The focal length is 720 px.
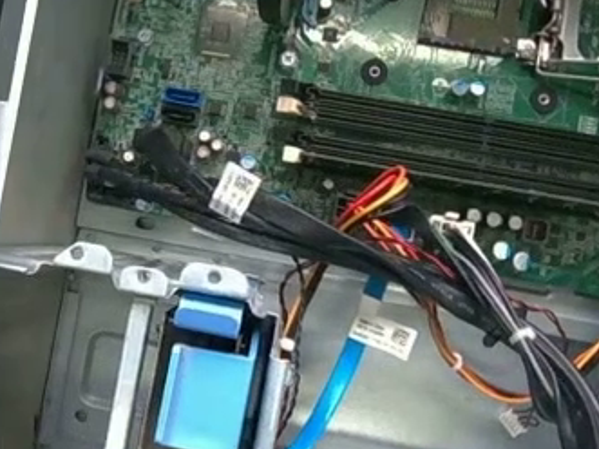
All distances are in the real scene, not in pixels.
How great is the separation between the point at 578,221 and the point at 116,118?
20.9cm

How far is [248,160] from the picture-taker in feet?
1.036

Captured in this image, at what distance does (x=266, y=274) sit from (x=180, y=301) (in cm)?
13.8

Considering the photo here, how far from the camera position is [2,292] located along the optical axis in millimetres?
251

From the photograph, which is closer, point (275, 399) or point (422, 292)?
point (275, 399)

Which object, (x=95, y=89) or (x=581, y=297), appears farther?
(x=581, y=297)

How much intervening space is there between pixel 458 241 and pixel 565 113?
3.46 inches

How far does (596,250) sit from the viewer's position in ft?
1.078

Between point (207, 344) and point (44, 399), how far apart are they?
18.3 cm

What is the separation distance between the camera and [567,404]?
0.844 ft

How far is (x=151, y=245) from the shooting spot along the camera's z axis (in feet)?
1.093

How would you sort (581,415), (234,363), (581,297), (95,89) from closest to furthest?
(234,363)
(581,415)
(95,89)
(581,297)

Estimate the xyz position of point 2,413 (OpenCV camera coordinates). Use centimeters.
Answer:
(-11.5, 7.4, 26.9)

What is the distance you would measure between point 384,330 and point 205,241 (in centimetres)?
9.6

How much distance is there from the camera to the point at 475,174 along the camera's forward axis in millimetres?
317

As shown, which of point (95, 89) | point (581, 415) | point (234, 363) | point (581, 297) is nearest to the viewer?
point (234, 363)

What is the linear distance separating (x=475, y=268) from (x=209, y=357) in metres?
0.126

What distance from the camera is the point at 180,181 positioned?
0.262m

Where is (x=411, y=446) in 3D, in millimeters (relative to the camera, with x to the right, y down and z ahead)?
(51, 103, 341)

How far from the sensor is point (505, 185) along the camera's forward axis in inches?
12.43

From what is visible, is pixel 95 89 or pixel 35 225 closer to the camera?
pixel 35 225

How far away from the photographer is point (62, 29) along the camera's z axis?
0.251 m

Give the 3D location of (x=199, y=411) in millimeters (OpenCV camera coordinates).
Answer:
(-26, 48, 182)
